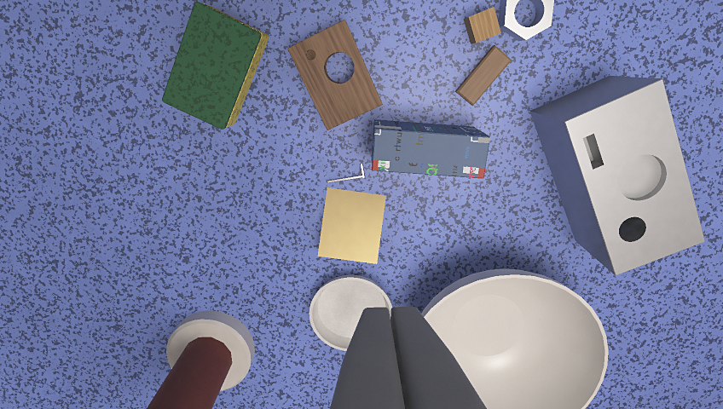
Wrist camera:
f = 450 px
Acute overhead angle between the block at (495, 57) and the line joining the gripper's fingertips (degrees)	52 deg
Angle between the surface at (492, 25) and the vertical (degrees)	90 deg
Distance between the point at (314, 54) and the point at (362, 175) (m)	0.12 m
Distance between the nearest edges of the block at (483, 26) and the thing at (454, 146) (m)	0.07 m
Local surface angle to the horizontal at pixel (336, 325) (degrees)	0 deg
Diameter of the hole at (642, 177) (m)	0.04 m
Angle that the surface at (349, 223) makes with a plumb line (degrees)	70 deg
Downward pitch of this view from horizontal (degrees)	73 deg
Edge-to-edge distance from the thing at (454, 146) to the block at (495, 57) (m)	0.02 m
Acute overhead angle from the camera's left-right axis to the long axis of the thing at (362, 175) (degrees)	9 deg
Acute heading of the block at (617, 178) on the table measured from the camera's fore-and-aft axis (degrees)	28 deg
